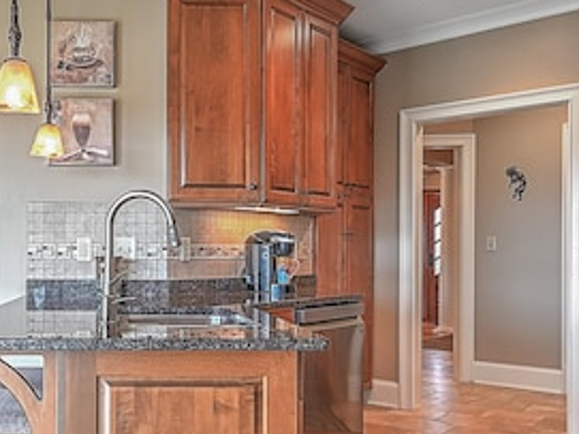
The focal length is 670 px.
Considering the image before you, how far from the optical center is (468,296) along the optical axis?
6.10 m

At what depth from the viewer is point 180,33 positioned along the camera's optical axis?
3.27 meters

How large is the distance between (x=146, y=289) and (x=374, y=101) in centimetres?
256

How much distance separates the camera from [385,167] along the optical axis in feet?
16.6

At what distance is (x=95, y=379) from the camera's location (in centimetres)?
156

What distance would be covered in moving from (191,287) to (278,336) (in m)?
1.85

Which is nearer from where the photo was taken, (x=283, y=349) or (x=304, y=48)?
(x=283, y=349)

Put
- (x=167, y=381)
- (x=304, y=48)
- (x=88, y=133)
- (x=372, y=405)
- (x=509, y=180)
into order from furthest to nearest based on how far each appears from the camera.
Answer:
(x=509, y=180) → (x=372, y=405) → (x=304, y=48) → (x=88, y=133) → (x=167, y=381)

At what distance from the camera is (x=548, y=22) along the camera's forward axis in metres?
4.60

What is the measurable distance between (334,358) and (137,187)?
1.24m

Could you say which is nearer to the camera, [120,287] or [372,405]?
[120,287]

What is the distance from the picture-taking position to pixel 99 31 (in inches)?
125

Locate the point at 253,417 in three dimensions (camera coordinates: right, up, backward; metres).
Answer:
(-0.09, -0.49, -1.65)

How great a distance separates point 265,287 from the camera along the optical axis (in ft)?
11.5

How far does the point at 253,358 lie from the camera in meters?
1.65

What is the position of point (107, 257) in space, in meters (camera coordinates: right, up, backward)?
(-0.59, -0.13, -2.12)

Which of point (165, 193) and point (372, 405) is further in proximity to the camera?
point (372, 405)

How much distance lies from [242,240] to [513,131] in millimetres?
3194

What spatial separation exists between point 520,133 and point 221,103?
3.50m

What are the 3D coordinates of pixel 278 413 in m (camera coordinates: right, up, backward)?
(-0.03, -0.48, -1.66)

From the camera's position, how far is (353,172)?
485 cm

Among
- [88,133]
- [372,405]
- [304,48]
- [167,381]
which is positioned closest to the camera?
[167,381]

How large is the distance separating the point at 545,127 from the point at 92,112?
13.2ft
